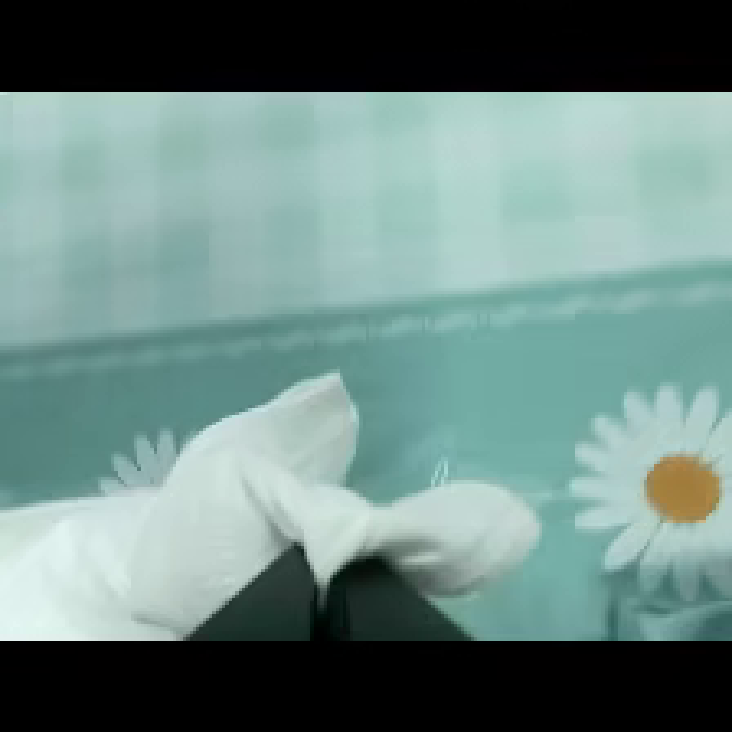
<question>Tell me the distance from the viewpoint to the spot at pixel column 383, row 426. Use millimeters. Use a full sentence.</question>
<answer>Measured from the camera, the spot at pixel column 383, row 426 is 473 millimeters away.</answer>
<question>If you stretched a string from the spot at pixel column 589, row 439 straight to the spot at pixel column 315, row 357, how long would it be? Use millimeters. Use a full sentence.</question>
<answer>The real-world distance between the spot at pixel column 589, row 439 and the spot at pixel column 315, row 357 is approximately 178 millimeters.</answer>
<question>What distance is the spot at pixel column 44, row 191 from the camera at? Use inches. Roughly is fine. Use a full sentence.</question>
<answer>The spot at pixel column 44, row 191 appears at a camera distance of 22 inches.</answer>
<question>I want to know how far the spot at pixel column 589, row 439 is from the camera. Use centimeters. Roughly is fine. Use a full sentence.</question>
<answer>The spot at pixel column 589, row 439 has a depth from the camera of 44 centimeters.</answer>
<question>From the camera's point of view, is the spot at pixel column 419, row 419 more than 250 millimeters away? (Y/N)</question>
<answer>Y</answer>
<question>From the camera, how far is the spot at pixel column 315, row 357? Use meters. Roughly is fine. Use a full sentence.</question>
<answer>Along the camera's viewing axis, the spot at pixel column 315, row 357 is 0.49 meters out.</answer>
